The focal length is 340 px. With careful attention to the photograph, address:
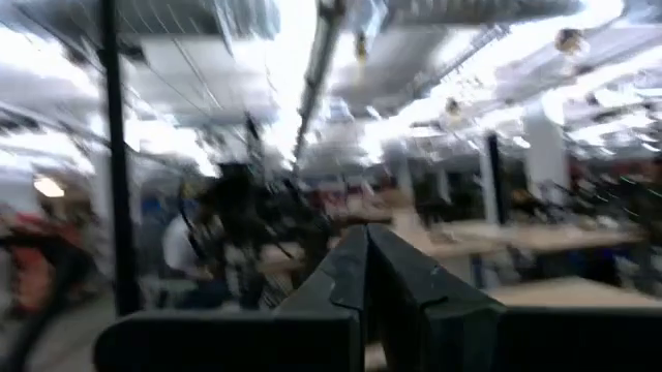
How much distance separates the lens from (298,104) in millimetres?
4537

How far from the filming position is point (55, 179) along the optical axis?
3.752 metres

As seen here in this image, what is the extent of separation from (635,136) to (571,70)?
107.1cm

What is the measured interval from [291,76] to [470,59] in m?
2.076

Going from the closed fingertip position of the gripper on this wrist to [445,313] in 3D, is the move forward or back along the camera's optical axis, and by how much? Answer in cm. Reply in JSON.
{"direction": "back", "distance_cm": 5.4}

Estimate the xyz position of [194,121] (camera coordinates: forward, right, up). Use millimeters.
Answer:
(4619, -1857, 897)

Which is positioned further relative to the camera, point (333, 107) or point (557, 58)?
point (333, 107)

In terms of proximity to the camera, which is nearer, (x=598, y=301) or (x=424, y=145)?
(x=598, y=301)

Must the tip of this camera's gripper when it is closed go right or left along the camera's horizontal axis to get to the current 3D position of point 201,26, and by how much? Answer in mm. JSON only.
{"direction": "left", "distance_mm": 1227}

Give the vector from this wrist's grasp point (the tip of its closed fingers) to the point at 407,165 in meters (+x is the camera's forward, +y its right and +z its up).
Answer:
(4.726, 1.094, 0.316)

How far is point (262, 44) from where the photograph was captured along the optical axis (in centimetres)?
343.7

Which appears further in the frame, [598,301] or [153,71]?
[153,71]

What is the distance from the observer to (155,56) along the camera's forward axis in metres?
3.498

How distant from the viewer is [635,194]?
8.521 feet

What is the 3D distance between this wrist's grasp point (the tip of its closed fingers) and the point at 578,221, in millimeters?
3570

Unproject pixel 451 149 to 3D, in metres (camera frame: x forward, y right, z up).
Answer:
(4.830, 1.746, 0.536)

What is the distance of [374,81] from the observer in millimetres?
4199

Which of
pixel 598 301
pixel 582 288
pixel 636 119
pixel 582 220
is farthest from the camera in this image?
pixel 636 119

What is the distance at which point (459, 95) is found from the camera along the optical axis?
447.2cm

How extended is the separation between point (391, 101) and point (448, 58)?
40.46 inches

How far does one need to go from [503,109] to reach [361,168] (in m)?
2.191

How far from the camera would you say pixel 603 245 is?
2150mm

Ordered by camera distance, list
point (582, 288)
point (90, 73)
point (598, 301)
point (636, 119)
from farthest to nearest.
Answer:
point (636, 119) → point (90, 73) → point (582, 288) → point (598, 301)

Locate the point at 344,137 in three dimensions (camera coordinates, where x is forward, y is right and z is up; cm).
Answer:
(491.1, 21.8, 70.8)

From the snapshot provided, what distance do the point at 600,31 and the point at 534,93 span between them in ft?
3.373

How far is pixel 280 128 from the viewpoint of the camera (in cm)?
490.6

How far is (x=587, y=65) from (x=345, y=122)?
2972mm
